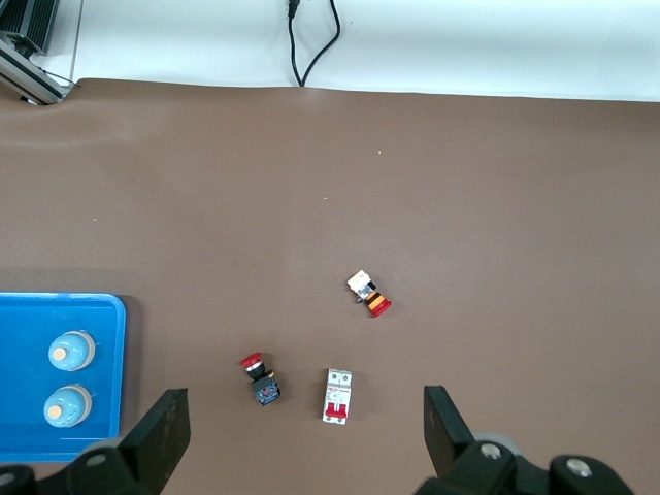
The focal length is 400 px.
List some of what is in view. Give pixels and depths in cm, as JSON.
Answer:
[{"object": "breaker", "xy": [337, 396], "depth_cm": 59.8}]

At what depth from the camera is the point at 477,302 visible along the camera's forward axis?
0.68 metres

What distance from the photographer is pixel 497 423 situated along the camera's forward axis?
653 millimetres

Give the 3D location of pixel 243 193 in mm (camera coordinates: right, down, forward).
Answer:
(-155, -97, 696)

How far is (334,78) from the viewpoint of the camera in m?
0.72

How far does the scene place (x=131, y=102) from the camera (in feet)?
2.35

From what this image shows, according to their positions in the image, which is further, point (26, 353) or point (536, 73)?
point (536, 73)

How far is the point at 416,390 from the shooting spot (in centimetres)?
65.9

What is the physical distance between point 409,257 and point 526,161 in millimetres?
271

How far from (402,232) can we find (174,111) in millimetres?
460

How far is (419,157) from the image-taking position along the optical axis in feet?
2.31

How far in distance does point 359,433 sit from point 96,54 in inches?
32.33

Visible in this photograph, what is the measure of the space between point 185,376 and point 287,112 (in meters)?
0.49

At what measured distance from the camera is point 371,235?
688mm

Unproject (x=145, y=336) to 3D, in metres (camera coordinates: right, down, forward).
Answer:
(-0.314, 0.148, 0.669)

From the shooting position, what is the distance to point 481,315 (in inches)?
26.49
